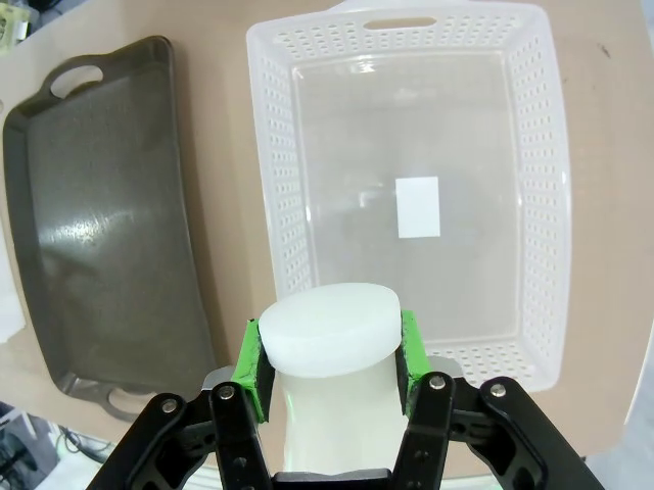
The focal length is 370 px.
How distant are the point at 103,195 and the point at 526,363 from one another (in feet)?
1.450

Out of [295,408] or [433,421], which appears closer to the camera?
[433,421]

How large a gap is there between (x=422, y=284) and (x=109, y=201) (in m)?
0.324

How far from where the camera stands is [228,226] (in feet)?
1.091

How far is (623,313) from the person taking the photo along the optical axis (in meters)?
0.294

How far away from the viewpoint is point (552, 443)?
2.82 inches

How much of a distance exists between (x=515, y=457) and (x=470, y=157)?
259 millimetres

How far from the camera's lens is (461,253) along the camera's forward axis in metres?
0.307

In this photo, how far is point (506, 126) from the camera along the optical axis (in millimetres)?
277

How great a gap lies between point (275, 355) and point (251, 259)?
0.726 ft

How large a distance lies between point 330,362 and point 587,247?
30.0 cm

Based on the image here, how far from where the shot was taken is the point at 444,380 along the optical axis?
0.101 m

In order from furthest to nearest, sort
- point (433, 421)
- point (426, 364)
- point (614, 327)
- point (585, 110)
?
1. point (614, 327)
2. point (585, 110)
3. point (426, 364)
4. point (433, 421)

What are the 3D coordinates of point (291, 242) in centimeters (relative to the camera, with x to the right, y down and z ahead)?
(-2.8, -0.9, 28.1)

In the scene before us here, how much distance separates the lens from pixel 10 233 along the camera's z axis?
381mm

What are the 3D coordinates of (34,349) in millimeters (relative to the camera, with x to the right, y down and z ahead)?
(-445, 144, 422)

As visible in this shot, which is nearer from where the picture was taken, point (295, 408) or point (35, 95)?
point (295, 408)

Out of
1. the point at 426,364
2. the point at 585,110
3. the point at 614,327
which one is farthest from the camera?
the point at 614,327

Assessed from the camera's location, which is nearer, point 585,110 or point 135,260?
point 585,110

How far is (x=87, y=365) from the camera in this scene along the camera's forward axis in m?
0.402

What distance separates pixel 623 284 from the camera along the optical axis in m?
0.288

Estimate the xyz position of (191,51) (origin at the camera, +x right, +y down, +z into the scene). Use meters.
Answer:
(-0.130, -0.194, 0.299)

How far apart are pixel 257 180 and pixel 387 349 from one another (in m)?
0.235
